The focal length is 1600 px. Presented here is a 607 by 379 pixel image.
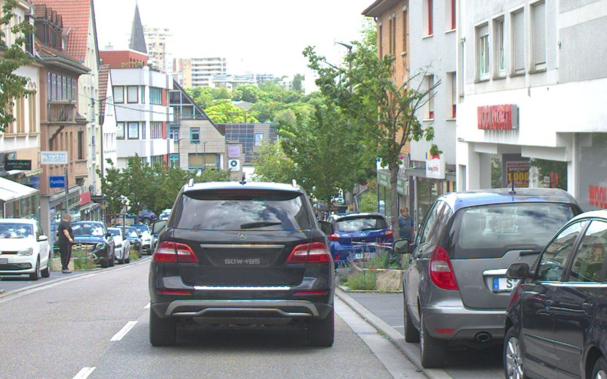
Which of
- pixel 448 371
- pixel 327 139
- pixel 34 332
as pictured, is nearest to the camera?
pixel 448 371

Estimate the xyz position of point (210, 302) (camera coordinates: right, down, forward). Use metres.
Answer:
(-0.91, 1.09, 15.54)

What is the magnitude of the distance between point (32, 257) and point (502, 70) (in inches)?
528

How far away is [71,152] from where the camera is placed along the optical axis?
73214 mm

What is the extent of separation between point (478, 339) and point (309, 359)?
96.6 inches

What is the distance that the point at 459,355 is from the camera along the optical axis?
14.2 meters

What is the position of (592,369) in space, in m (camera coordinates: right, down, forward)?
(1.79, 1.11, 9.98)

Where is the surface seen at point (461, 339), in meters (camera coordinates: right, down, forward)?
(1.38, 1.29, 13.95)

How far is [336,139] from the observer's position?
49.6 meters

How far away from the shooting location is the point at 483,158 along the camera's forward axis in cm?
4421

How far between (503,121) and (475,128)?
9291 mm

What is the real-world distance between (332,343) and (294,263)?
0.96 meters

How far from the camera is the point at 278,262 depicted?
51.5 ft

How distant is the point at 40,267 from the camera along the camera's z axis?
37.2 meters

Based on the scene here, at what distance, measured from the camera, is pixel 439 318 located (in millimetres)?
14237

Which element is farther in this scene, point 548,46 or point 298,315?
point 548,46

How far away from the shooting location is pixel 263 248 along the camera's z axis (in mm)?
15469

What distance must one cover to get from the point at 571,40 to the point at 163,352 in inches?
696

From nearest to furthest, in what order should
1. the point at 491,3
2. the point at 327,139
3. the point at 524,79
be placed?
the point at 524,79, the point at 491,3, the point at 327,139

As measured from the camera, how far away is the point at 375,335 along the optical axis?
62.0 ft

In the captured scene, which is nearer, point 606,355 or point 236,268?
point 606,355

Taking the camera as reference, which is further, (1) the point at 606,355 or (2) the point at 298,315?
(2) the point at 298,315

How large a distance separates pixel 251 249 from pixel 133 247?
4687cm
